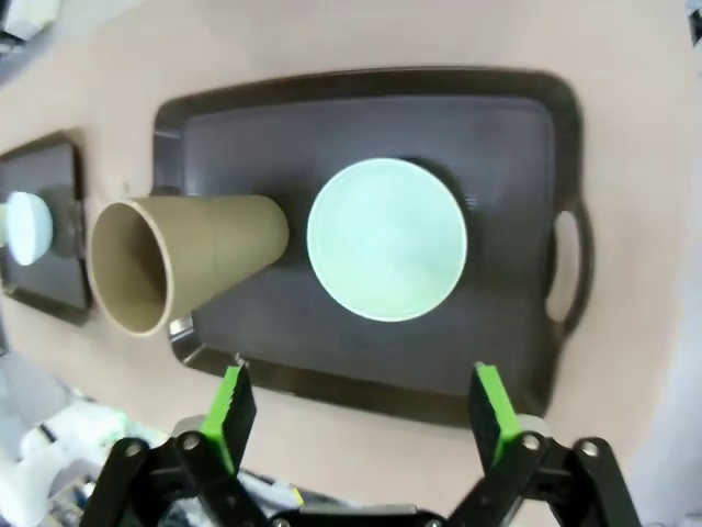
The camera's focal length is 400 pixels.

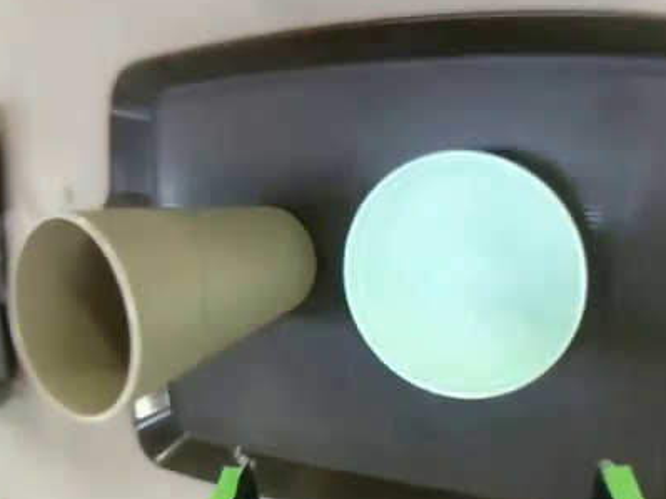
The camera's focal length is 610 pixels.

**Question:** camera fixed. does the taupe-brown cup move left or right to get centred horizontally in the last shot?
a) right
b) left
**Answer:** a

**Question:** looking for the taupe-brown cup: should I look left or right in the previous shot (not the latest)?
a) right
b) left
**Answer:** b

